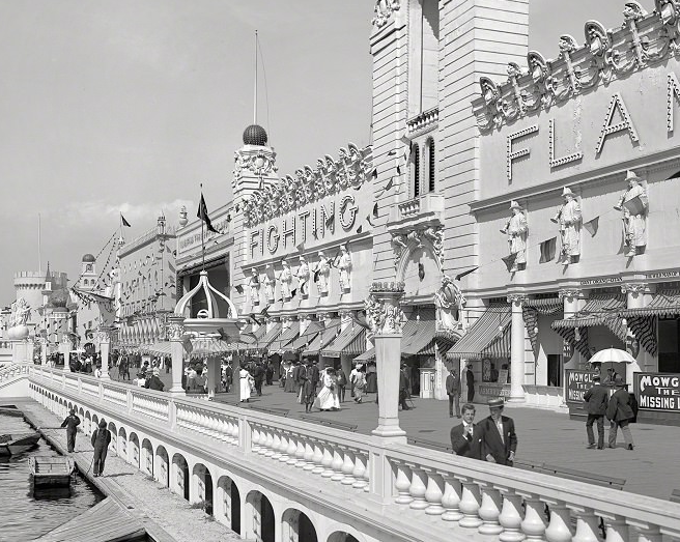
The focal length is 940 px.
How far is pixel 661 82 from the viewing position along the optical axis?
24.6m

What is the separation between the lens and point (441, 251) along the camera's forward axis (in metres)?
36.0

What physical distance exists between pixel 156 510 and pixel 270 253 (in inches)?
1543

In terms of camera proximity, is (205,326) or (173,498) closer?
(173,498)

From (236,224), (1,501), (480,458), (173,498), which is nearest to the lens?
(480,458)

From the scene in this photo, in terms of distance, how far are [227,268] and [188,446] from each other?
55.7 m

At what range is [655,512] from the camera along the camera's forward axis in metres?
7.03

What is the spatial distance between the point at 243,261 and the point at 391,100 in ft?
86.8

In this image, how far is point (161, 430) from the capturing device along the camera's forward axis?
79.6 ft

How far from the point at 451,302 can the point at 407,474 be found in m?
23.7

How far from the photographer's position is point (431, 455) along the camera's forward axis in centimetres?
1065

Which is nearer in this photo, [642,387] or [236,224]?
[642,387]

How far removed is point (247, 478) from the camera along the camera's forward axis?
56.0 ft

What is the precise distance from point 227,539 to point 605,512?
34.2 feet

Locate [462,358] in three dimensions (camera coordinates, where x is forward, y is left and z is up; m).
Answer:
(32.49, -4.22, -2.98)

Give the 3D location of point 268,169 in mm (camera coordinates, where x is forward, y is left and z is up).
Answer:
(68075, 5148, 7371)

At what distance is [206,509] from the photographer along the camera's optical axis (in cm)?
2342

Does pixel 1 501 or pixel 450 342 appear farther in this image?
pixel 450 342

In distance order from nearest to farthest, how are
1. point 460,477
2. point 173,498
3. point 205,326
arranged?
point 460,477
point 173,498
point 205,326

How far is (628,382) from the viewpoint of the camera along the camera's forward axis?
2531 centimetres

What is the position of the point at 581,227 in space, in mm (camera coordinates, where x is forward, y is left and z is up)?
(27892, -7155, 1295)

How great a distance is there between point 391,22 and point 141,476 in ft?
75.4

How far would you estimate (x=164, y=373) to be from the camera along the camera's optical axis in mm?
59508
